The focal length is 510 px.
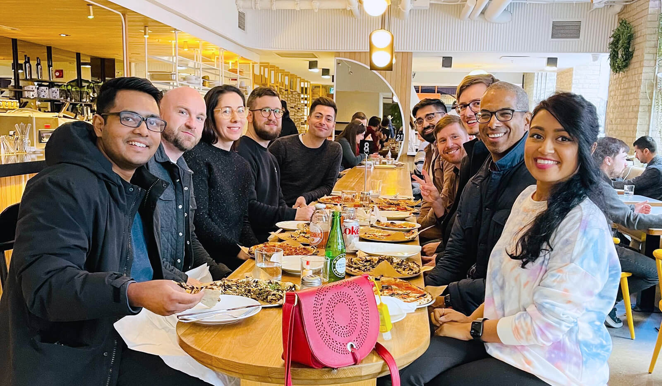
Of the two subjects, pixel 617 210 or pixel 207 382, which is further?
pixel 617 210

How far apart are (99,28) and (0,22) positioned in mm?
1494

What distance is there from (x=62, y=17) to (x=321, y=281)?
7357mm

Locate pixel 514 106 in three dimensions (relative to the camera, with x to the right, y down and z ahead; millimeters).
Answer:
(864, -405, 2383)

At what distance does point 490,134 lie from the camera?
2.38 meters

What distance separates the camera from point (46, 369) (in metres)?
1.51

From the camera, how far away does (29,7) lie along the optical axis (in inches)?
265

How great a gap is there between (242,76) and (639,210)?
8.61 m

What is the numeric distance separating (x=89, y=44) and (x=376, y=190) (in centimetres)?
848

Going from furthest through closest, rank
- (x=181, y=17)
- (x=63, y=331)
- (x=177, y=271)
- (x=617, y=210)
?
1. (x=181, y=17)
2. (x=617, y=210)
3. (x=177, y=271)
4. (x=63, y=331)

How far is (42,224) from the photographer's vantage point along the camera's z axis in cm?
146

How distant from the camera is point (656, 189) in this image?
19.5 ft

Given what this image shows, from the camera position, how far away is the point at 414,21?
10.2 metres

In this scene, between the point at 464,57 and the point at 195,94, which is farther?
the point at 464,57

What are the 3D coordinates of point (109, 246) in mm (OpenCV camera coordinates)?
(-715, 172, 1634)

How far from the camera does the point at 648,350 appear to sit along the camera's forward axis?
144 inches

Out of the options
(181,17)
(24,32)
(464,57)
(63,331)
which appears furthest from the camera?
(464,57)

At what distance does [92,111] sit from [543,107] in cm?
1191

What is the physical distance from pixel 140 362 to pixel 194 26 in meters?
6.77

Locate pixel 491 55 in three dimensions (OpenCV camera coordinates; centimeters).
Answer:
(348, -297, 1096)

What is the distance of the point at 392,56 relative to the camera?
4.96m

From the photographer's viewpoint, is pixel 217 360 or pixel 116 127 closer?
pixel 217 360

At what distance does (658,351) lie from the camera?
10.6ft
